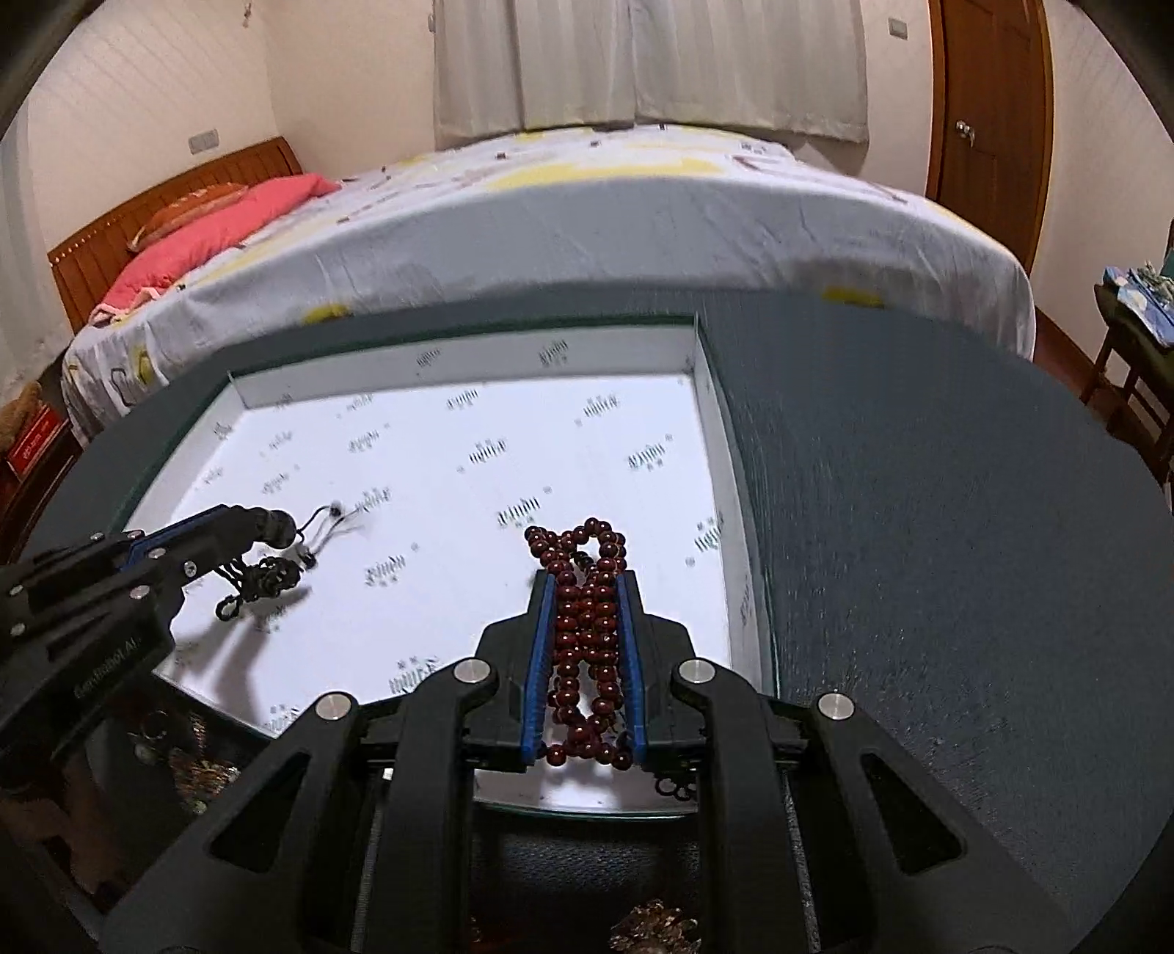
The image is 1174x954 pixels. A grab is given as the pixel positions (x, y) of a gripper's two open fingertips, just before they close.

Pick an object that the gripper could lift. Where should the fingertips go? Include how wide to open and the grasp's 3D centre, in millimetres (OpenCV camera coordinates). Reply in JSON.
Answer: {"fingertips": [[591, 861], [595, 776]], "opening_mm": 25, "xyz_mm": [2, 91, 93]}

